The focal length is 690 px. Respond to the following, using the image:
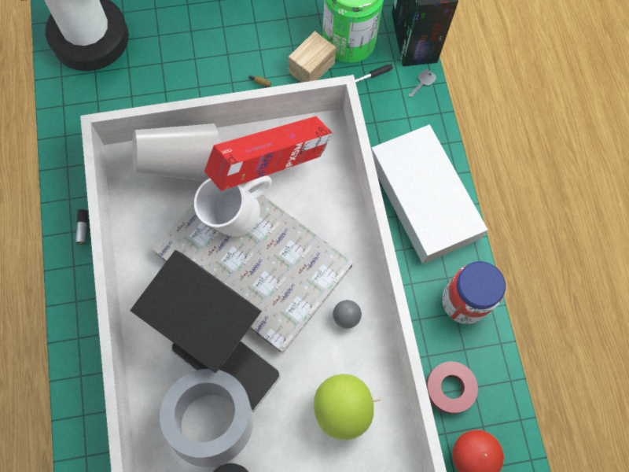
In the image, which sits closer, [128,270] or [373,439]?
[373,439]

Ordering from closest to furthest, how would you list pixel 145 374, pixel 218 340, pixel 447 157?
pixel 218 340
pixel 145 374
pixel 447 157

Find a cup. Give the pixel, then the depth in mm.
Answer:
(174, 151), 959 mm

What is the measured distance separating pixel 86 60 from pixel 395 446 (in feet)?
2.406

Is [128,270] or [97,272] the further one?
[128,270]

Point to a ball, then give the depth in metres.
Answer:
(347, 314), 0.942 metres

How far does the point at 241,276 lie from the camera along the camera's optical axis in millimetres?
973

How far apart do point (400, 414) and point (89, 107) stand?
0.660m

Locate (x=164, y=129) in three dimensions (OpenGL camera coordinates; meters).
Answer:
(-0.210, 0.149, -0.972)

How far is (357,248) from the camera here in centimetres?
101.4

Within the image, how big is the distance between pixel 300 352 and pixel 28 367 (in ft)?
3.288

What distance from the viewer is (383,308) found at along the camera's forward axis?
3.235 ft

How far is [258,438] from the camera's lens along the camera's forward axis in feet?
3.032

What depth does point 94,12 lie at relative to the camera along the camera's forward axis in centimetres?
103.3

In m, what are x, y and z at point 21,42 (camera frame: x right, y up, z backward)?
(-0.837, 0.552, -1.982)

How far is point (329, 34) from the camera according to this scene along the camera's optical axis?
1.070 metres

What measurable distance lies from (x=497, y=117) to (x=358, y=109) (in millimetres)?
1046

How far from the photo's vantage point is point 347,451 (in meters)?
0.922

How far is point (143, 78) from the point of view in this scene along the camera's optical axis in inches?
43.36

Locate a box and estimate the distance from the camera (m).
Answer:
(421,28), 1.027 m
